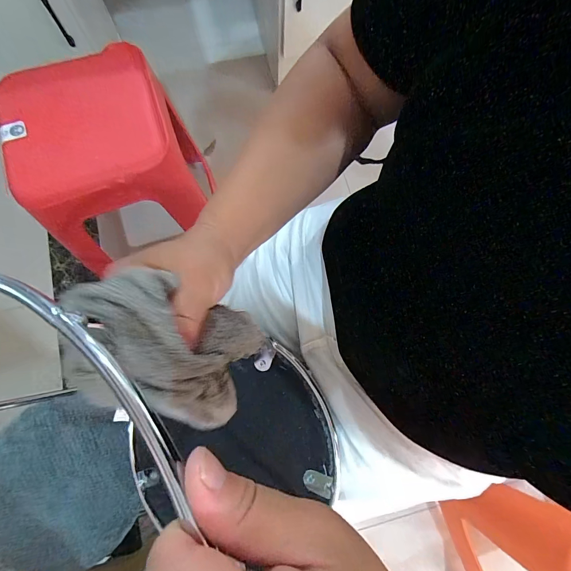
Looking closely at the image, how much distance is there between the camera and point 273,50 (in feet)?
3.982

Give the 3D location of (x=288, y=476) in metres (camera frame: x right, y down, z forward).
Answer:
(0.003, 0.211, 0.371)

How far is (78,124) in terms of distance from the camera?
0.622 meters

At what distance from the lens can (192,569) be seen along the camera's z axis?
0.094 meters

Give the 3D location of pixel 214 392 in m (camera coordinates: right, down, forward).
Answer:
(-0.048, 0.072, 0.227)

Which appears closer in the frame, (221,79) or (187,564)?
(187,564)

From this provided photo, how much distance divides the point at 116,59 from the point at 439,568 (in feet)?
4.523

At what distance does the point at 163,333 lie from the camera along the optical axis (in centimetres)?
17.0

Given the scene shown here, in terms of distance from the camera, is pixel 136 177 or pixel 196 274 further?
pixel 136 177

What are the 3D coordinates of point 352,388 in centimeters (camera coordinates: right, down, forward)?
(7.9, 12.1, 39.5)

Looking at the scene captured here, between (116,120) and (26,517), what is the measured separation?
0.714 meters

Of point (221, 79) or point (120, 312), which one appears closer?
point (120, 312)

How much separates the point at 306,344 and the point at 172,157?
43.5 cm

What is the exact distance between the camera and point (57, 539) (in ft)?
1.815

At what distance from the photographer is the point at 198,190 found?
2.348 feet

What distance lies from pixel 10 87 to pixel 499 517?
1.106m

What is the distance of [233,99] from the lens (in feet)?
4.674

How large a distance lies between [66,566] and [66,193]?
624mm

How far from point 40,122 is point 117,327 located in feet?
2.192

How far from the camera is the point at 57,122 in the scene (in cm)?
62.2

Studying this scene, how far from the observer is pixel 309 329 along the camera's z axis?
408mm

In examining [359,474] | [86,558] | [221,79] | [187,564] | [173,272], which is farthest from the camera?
[221,79]

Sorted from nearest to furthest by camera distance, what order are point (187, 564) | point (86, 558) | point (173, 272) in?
point (187, 564) < point (173, 272) < point (86, 558)
